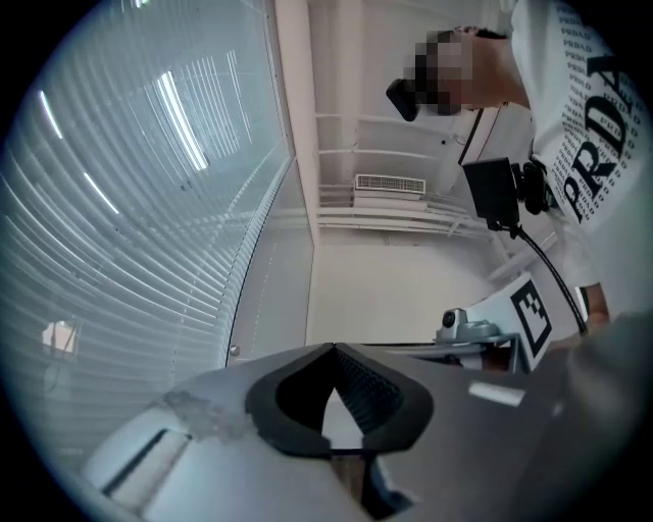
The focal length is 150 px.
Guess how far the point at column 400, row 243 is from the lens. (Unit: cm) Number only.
210.4
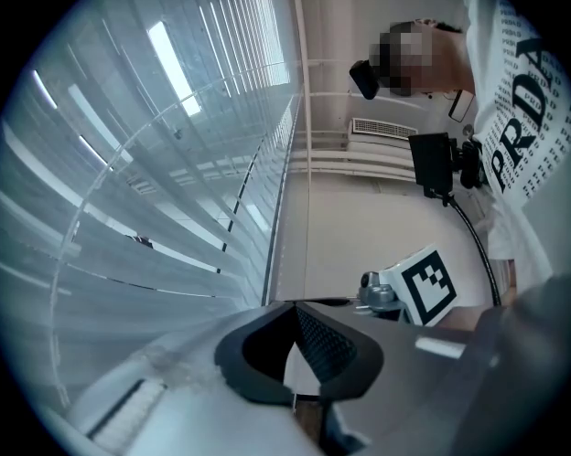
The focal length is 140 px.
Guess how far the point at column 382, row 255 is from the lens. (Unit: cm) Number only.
137.8
